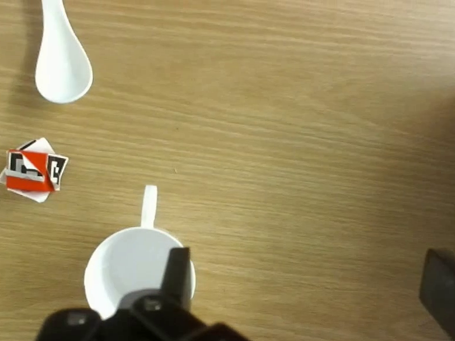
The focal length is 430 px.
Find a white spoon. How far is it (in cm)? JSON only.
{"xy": [62, 66], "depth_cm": 33.6}
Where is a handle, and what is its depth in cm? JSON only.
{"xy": [150, 190], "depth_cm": 35.3}
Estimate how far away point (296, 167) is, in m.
0.365
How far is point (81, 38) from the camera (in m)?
0.346
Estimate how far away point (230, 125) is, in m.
0.358
